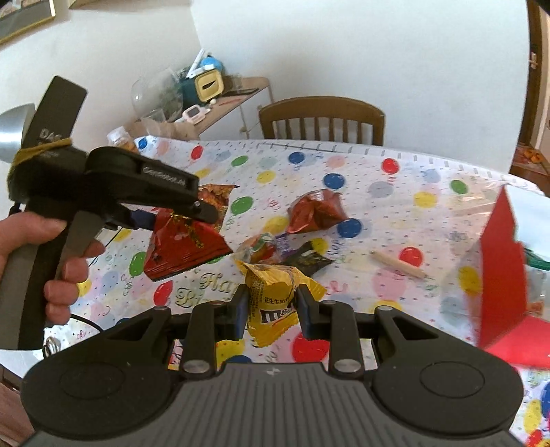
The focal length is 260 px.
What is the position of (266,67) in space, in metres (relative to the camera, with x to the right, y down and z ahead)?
(-0.026, -0.787, 1.080)

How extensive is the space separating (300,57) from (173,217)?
110.1cm

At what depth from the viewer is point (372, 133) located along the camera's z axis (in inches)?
29.98

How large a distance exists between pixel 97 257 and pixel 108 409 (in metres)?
0.501

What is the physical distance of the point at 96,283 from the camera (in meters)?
0.390

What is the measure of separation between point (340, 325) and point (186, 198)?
140mm

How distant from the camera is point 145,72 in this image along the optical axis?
83.9 centimetres

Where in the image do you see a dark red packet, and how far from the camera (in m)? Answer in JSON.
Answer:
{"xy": [316, 209], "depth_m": 0.365}

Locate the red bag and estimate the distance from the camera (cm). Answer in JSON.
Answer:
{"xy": [185, 248], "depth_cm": 23.8}

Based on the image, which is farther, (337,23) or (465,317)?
(337,23)

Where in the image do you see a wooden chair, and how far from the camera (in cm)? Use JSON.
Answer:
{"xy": [323, 113], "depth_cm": 81.5}

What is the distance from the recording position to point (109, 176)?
5.42 inches

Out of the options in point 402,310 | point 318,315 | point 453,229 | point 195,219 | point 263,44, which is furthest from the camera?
point 263,44

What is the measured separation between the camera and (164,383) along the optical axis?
4.7 centimetres

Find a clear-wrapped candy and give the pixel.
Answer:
[261, 246]

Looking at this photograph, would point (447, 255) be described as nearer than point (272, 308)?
No

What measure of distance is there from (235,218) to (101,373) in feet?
1.360

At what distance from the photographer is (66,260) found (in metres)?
0.133

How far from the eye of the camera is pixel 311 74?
40.59 inches

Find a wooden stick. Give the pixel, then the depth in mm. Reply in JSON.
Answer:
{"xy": [398, 263], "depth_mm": 316}

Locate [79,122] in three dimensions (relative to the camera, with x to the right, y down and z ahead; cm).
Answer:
(-66.7, -37.1, 64.9)

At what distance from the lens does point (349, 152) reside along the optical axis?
21.44 inches
